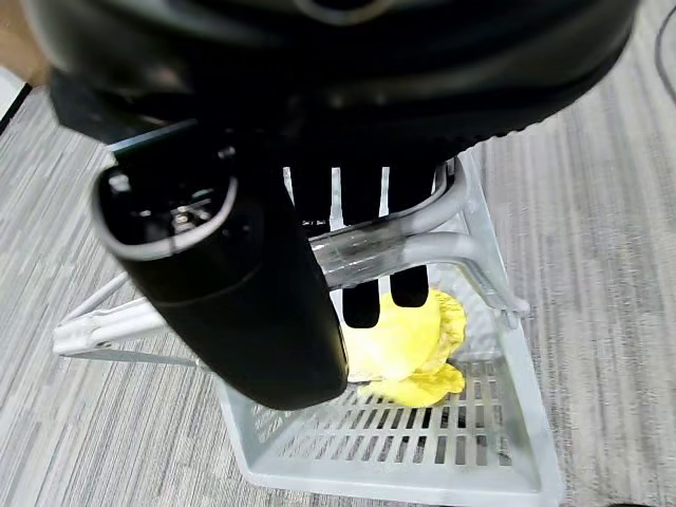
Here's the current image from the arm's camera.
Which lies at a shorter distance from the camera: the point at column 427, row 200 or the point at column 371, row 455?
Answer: the point at column 427, row 200
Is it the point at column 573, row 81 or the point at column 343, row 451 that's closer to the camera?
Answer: the point at column 573, row 81
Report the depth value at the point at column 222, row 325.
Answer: about 2.4 in
